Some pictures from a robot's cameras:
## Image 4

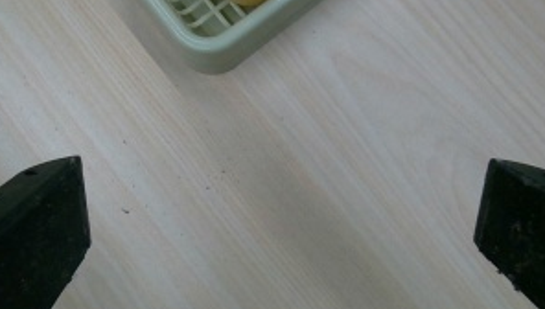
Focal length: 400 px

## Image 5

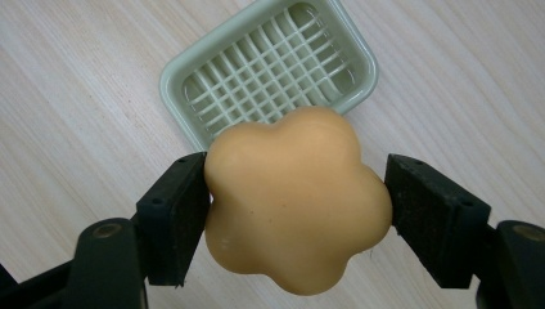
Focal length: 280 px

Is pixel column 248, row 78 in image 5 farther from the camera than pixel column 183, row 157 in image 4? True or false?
false
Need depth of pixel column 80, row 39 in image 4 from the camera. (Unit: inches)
8.5
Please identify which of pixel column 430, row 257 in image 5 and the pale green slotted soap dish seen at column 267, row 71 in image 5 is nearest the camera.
pixel column 430, row 257 in image 5
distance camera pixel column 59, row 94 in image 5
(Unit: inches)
7.9
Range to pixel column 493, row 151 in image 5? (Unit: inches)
7.9
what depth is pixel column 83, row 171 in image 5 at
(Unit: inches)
8.0
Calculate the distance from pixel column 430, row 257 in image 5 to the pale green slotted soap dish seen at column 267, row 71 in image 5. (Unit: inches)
5.7
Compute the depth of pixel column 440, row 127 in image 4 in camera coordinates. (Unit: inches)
8.8
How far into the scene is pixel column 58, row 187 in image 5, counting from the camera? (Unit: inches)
8.1
